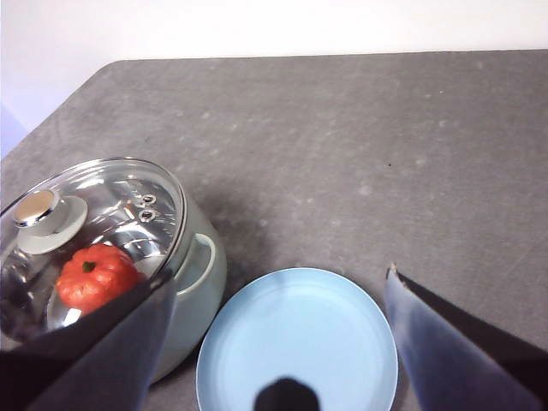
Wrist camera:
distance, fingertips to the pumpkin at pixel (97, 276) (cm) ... 33
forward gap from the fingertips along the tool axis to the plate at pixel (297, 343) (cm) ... 21
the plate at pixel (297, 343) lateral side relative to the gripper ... right
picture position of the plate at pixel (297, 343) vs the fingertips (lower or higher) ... lower
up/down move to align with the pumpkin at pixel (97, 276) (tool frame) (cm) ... 14 down
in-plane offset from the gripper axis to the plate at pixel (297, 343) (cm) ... 2 right and 21 down
